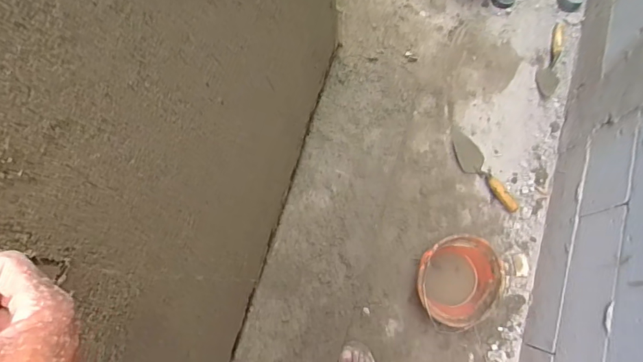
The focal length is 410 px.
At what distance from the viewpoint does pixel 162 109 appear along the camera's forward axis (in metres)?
0.458

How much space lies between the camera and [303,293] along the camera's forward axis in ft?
4.153

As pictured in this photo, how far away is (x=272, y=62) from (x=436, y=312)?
0.784m

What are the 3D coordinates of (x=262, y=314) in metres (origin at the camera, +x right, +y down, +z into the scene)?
(-0.178, 0.406, 1.243)

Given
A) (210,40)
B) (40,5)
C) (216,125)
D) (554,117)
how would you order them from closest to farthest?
(40,5), (210,40), (216,125), (554,117)

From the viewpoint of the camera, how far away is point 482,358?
1.218 metres

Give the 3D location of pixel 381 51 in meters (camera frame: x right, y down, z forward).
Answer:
(0.219, -0.472, 1.493)

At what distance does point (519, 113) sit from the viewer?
4.579 feet

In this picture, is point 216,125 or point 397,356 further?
point 397,356

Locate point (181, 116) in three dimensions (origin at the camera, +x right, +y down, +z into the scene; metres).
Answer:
(-0.172, -0.080, 0.502)

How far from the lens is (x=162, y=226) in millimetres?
536

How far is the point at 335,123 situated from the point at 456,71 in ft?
1.607

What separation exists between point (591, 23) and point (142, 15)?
1491mm

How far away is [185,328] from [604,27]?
4.719 feet

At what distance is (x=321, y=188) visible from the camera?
1.355m

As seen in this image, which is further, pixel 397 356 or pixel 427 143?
pixel 427 143

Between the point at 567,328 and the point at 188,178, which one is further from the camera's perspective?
the point at 567,328

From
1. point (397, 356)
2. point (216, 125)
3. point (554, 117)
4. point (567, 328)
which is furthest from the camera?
point (554, 117)

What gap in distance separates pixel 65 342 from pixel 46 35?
0.207 m

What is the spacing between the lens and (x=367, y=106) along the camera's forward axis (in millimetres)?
1422

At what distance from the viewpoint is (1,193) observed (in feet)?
0.946

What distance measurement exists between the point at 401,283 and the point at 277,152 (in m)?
0.600

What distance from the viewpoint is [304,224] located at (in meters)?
1.324
